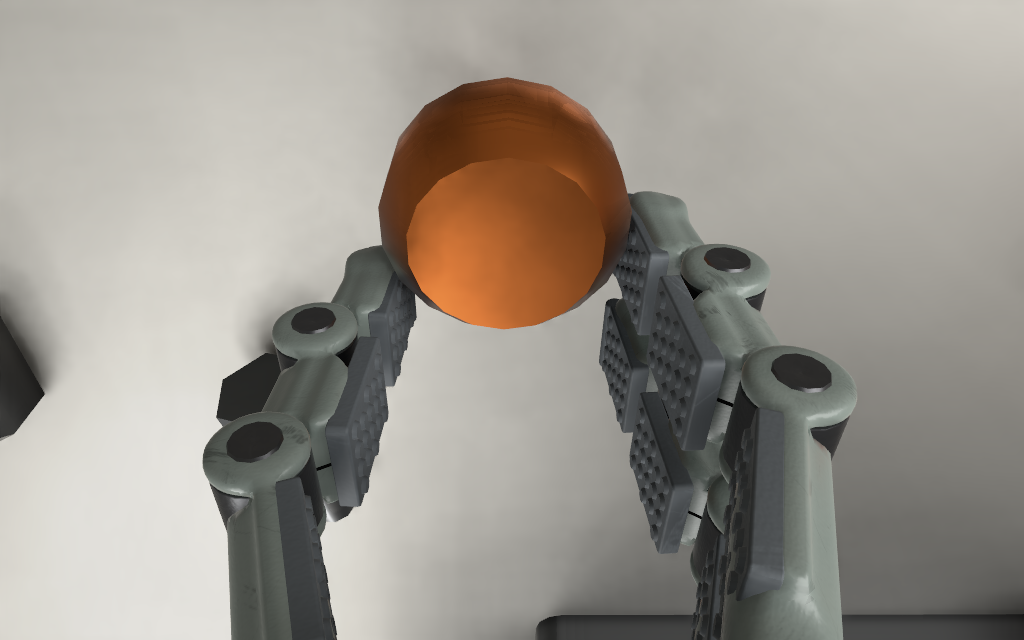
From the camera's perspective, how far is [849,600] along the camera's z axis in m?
0.31

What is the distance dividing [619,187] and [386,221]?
43mm

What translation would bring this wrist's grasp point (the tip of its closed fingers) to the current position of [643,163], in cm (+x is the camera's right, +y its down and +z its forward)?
(3.5, -3.7, 3.3)

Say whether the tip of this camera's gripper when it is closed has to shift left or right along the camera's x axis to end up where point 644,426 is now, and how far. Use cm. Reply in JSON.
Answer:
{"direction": "right", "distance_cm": 2.5}

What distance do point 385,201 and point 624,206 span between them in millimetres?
44

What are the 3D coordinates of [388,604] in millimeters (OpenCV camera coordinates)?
(-57, 130, 311)

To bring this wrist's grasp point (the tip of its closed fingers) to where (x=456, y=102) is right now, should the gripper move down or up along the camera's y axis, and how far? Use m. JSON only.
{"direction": "up", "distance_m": 0.035}

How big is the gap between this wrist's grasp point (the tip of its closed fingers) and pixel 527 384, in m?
0.09

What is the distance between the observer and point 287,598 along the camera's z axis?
0.08 metres

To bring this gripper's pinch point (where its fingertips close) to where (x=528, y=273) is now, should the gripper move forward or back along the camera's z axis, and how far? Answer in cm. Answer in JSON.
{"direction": "back", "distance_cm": 2.0}

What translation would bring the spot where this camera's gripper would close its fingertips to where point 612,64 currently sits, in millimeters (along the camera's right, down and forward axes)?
(24, -58, 17)

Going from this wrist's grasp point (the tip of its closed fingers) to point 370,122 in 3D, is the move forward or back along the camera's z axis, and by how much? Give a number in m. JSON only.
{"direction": "forward", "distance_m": 0.026}

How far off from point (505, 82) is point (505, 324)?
45 millimetres

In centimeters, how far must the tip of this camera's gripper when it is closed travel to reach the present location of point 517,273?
2.1

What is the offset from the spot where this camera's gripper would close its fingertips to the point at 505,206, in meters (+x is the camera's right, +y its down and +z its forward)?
(-0.001, -0.016, -0.029)

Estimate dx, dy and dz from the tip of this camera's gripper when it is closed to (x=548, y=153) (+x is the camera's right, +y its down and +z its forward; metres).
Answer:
(0.006, -0.024, -0.032)

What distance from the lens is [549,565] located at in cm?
29.2

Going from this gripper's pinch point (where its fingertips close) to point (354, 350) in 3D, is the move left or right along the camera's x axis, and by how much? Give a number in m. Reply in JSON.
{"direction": "left", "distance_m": 0.027}

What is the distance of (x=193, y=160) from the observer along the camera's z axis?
0.18 m

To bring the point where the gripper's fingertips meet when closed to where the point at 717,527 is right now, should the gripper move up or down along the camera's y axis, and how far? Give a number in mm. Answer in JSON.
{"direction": "down", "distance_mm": 36}
